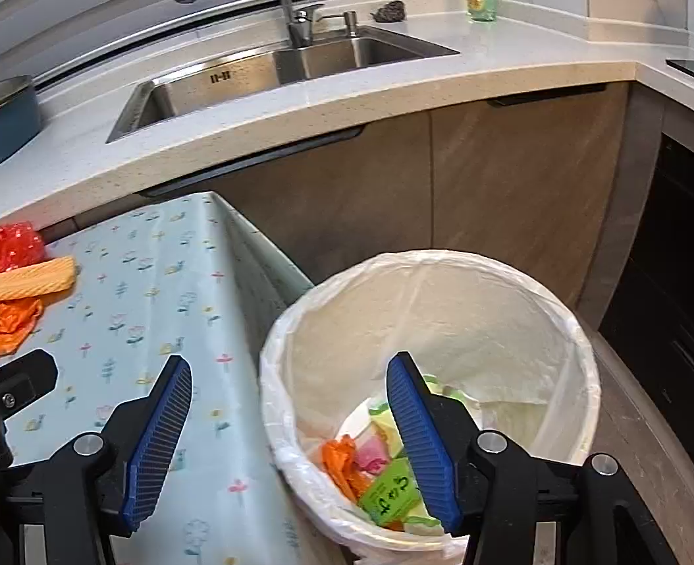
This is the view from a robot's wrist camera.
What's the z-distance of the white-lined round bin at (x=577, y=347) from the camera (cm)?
27.1 centimetres.
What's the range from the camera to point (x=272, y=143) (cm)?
46.3 centimetres.
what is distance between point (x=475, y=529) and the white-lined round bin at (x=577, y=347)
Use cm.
25.3 centimetres.
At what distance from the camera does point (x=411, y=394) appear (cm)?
10.2 centimetres.
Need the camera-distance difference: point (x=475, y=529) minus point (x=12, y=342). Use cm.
-23.0 centimetres.
